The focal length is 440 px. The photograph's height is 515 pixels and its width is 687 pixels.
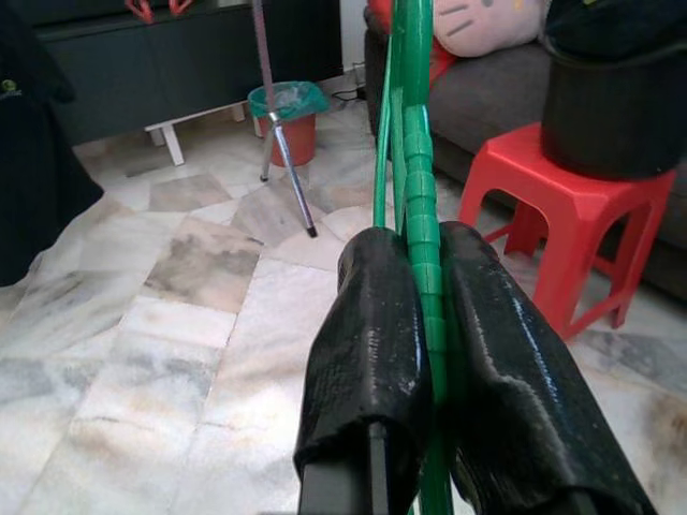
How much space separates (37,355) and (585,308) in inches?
51.62

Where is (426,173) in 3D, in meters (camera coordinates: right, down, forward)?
(0.017, -0.017, 0.091)

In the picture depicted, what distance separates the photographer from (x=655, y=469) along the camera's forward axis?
0.787m

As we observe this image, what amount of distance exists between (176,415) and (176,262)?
500 mm

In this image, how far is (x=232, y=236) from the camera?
52.25 inches

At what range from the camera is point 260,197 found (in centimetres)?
148.1

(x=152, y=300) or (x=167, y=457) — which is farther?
(x=152, y=300)

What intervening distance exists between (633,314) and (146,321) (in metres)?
1.197

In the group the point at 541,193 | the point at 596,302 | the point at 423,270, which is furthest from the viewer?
the point at 596,302

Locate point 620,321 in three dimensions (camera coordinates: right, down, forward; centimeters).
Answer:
(64.1, 16.0, 100.5)

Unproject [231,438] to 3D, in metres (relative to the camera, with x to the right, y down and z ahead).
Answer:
(-0.224, 0.362, 0.838)

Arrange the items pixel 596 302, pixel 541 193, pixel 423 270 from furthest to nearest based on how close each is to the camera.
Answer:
pixel 596 302 > pixel 541 193 > pixel 423 270

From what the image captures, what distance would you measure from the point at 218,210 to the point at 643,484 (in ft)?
4.230

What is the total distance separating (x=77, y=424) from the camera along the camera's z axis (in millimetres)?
877

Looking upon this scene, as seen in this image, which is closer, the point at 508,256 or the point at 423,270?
the point at 423,270

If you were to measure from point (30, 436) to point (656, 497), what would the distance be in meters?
1.183

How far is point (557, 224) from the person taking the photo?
2.558 ft

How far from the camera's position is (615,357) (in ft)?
3.132

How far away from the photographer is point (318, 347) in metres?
0.063

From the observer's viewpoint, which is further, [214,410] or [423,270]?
[214,410]

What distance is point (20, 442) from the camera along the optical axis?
2.802 ft

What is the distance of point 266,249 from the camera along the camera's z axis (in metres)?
1.271

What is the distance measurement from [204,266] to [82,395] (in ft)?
1.432
